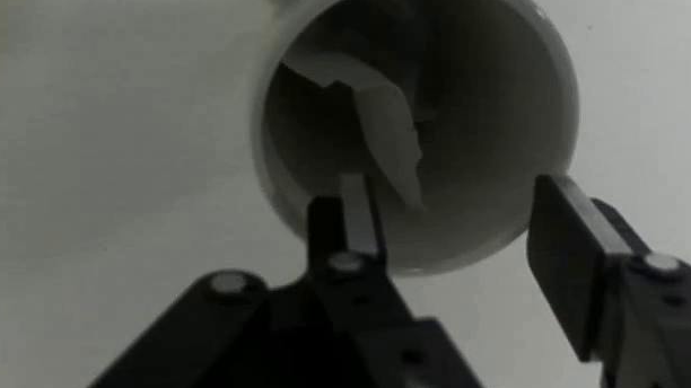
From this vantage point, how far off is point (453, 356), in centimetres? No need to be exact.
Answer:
10
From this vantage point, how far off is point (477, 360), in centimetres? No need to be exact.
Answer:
32
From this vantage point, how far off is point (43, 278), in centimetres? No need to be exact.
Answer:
29
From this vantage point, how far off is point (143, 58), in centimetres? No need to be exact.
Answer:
26
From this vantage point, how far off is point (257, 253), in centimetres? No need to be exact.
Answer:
30
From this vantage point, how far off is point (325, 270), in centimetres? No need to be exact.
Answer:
13
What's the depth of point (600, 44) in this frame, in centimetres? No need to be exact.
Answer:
28
